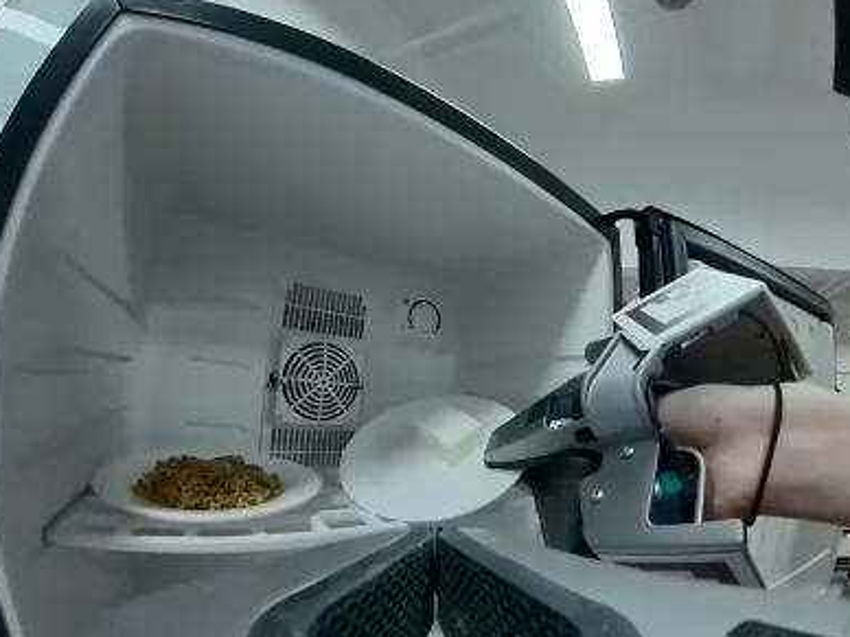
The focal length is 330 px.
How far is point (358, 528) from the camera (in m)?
0.182
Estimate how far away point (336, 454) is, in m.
0.341
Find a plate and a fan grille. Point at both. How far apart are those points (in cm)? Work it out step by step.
Plate: pixel (305, 489), depth ≈ 20.7 cm
Fan grille: pixel (320, 379), depth ≈ 32.7 cm
Gap in the image plane ≈ 7.2 cm
Depth gap = 32.7 − 20.7 = 12.0 cm
Straight-line distance = √(gap in the image plane² + depth gap²) = √(7.2² + 12.0²) = 14.0 cm
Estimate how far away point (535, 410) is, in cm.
19.4
